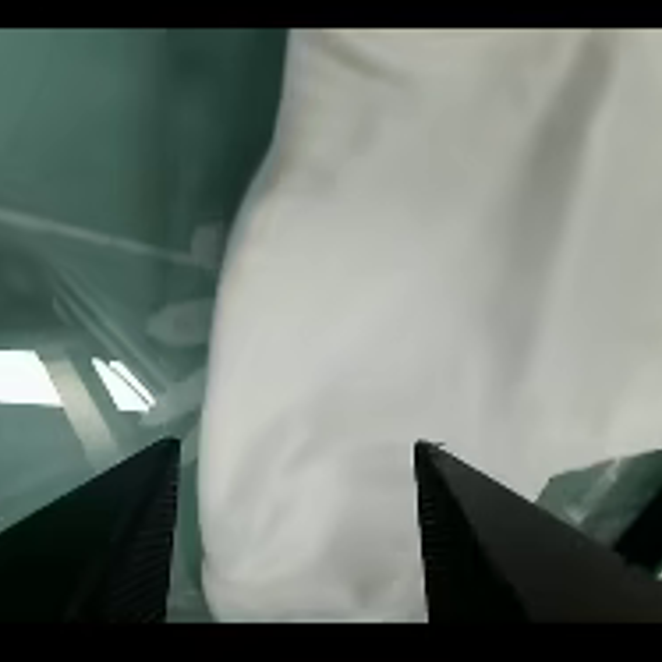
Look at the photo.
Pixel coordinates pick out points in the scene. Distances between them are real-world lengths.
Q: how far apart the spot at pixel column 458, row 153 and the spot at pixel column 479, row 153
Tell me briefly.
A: Somewhere around 0.4 in.
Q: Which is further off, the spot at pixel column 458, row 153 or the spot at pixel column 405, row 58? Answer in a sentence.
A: I'd go with the spot at pixel column 458, row 153.
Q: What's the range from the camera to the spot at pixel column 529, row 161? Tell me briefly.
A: Roughly 10.9 in from the viewpoint.
